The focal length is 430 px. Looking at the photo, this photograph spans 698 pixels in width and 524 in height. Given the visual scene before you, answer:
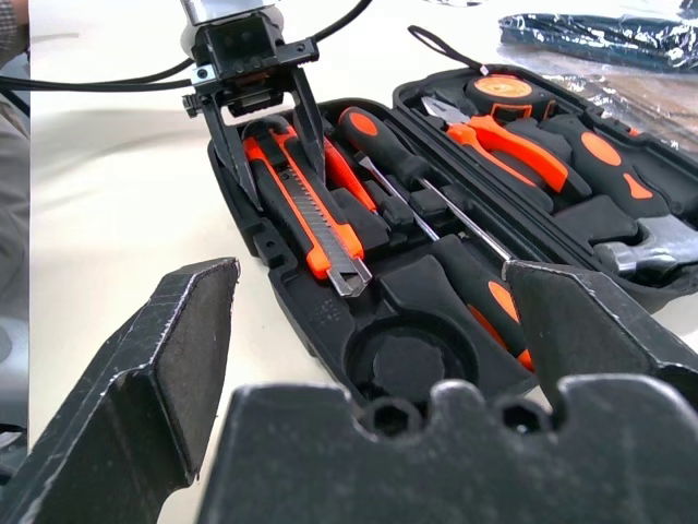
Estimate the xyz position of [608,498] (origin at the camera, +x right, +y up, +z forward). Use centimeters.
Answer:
(2.4, -2.2, 3.8)

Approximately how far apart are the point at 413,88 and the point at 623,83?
0.194 meters

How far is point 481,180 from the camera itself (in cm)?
27.7

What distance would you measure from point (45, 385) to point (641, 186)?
0.357 m

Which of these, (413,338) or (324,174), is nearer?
(413,338)

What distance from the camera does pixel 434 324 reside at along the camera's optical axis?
0.210 m

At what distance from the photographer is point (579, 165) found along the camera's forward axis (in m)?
0.290

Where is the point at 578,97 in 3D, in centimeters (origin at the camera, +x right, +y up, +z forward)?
(18.9, 13.0, 34.7)

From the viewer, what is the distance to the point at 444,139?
303 mm

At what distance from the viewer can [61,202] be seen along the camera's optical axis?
292mm

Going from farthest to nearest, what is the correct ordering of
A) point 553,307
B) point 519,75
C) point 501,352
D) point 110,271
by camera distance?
point 519,75, point 110,271, point 501,352, point 553,307

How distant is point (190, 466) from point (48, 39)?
59.1 cm

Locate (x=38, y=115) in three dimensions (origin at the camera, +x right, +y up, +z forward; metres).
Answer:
(-0.263, 0.122, 0.367)

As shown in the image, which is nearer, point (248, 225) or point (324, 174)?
point (248, 225)

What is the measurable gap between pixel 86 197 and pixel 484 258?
26.6 cm

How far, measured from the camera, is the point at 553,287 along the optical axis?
0.081 metres

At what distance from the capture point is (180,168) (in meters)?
0.320

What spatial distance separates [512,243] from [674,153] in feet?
0.488

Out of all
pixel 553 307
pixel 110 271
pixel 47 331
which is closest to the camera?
pixel 553 307

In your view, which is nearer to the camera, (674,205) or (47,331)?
(47,331)

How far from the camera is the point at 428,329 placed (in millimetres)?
209

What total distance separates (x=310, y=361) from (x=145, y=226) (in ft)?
0.478

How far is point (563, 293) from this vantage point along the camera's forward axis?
0.256 ft
